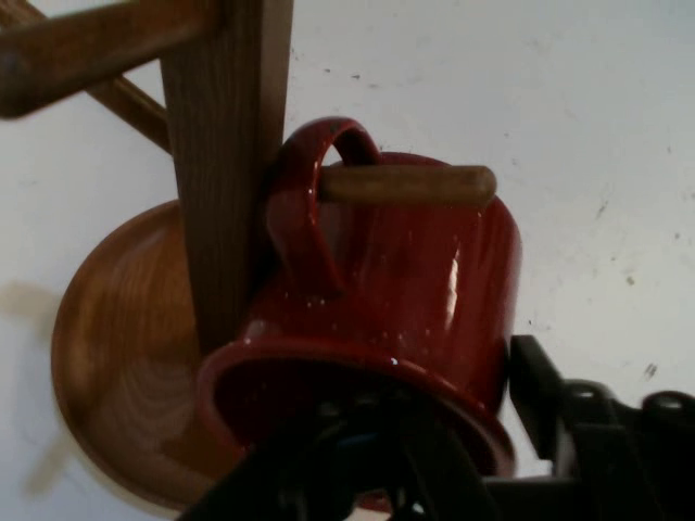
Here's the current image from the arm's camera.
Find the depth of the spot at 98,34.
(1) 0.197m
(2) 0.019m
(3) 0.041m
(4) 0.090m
(4)

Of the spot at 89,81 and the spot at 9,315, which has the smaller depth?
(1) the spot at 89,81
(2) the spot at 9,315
(1)

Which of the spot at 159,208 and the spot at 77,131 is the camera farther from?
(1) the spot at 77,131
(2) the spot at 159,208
(1)

